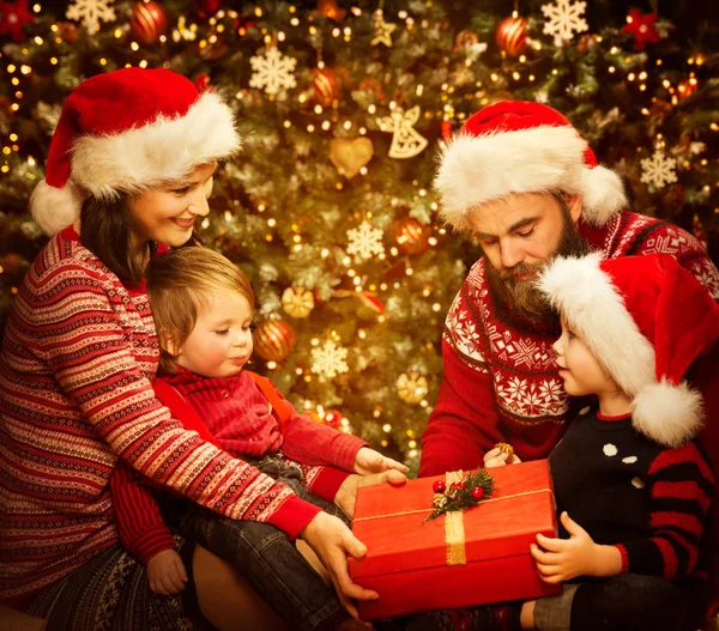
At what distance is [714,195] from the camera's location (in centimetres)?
359

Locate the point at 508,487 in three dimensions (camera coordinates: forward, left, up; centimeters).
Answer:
(191, -36, -41)

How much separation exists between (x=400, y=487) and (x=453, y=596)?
12.8 inches

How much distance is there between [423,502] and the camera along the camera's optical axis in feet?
6.39

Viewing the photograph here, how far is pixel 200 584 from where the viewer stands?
194 cm

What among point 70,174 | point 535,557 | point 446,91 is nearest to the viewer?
point 535,557

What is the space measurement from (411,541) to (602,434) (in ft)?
1.84

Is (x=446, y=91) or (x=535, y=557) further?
(x=446, y=91)

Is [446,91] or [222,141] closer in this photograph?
[222,141]

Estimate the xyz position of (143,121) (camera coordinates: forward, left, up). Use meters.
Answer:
(1.97, 0.53, 0.48)

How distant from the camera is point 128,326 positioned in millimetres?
2006

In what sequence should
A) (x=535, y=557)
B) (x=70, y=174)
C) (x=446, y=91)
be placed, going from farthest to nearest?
(x=446, y=91)
(x=70, y=174)
(x=535, y=557)

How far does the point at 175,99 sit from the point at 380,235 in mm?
1307

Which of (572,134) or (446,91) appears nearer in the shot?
(572,134)

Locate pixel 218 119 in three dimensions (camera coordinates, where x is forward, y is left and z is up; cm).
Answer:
(209, 37, 51)

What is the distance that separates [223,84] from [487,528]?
79.6 inches

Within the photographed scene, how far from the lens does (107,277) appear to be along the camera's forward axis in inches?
78.0

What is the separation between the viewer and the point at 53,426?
6.54ft

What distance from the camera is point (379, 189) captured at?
127 inches

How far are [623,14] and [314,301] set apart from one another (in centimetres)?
180

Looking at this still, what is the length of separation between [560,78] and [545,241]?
52.1 inches

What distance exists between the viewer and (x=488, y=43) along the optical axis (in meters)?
3.24

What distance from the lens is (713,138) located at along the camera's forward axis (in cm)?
369
